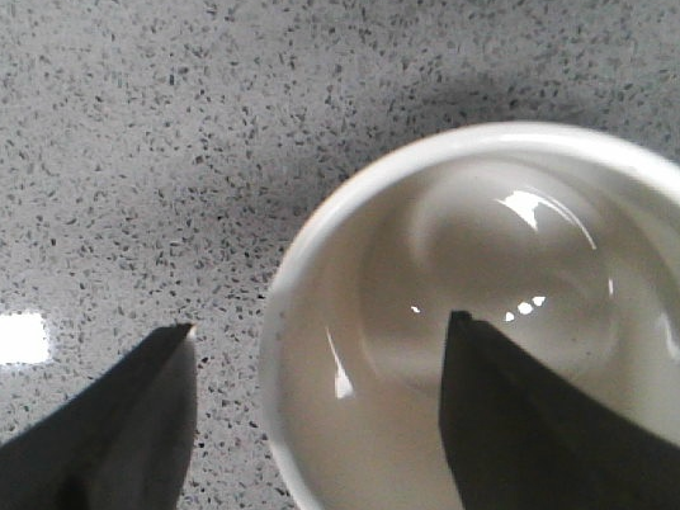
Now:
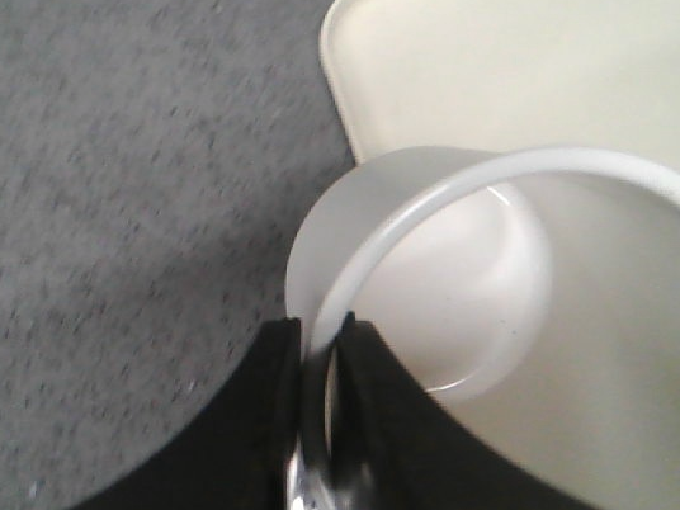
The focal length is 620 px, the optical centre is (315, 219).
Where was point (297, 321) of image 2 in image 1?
on the gripper
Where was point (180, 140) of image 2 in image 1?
out of view
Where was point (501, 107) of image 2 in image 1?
out of view
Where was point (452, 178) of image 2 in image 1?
moved
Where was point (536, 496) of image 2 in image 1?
on the gripper
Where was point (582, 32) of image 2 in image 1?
out of view
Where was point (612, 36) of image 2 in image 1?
out of view
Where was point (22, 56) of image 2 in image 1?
out of view
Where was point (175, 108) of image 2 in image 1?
out of view
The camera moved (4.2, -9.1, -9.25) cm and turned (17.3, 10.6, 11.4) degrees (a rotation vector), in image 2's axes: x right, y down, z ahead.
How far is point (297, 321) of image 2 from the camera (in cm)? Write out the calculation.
In image 1: it moves with the camera, so can't triangulate
Estimated depth ≈ 11.5 cm
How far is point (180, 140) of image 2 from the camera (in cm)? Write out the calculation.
In image 1: out of view, so can't triangulate
Estimated depth ≈ 32.6 cm
